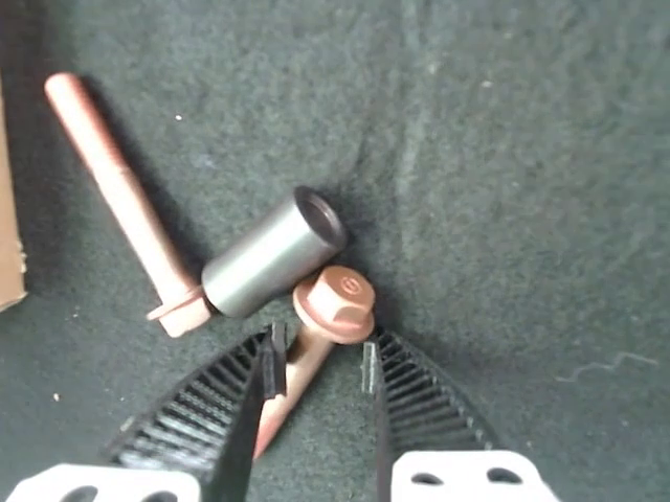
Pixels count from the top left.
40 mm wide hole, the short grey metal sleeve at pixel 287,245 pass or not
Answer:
yes
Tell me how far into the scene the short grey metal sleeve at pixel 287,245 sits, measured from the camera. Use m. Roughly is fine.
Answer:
0.11 m
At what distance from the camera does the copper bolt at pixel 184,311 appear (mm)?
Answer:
132 mm
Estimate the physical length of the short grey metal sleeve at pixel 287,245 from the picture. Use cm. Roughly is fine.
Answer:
4 cm
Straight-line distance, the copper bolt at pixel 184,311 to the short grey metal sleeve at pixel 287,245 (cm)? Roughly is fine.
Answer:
4 cm
